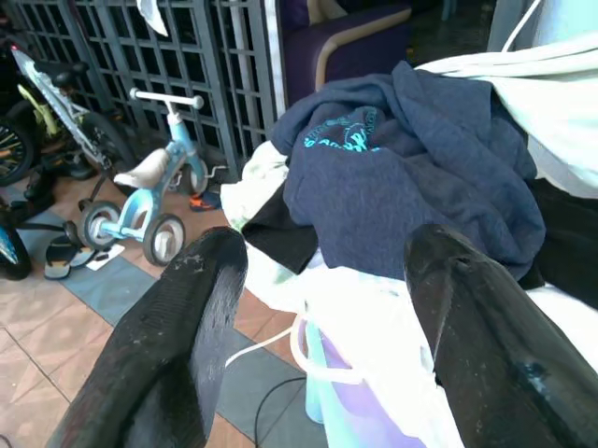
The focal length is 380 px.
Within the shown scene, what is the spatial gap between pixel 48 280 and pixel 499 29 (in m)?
1.428

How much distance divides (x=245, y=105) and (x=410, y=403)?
122.7 cm

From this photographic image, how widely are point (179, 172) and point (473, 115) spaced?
1277 mm

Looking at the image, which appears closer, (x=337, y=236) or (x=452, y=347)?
(x=452, y=347)

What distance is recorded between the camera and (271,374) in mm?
948

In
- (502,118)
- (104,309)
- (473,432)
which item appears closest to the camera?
(473,432)

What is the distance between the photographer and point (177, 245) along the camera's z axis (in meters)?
1.225

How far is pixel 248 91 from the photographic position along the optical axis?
1.283 m

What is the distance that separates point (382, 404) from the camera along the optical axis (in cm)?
27.5

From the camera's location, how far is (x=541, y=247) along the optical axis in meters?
0.278

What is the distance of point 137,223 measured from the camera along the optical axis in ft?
4.221

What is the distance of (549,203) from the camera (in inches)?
12.17

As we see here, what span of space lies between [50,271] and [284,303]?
119.1 cm

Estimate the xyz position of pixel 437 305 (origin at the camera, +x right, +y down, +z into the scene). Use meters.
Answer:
(0.030, 0.018, 0.083)

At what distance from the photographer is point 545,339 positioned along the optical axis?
6.0 centimetres

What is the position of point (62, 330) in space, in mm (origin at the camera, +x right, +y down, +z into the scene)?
(-683, 306, 1075)

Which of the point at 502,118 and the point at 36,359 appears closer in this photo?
the point at 502,118

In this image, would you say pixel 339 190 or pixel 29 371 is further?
pixel 29 371

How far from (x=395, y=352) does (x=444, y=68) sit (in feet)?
0.861

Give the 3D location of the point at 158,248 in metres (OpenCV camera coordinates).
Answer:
(-0.444, 0.078, 1.169)

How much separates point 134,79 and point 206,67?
18.79 inches

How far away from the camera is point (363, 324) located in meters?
0.278

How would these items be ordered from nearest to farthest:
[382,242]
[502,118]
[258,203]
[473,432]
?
[473,432] < [382,242] < [502,118] < [258,203]
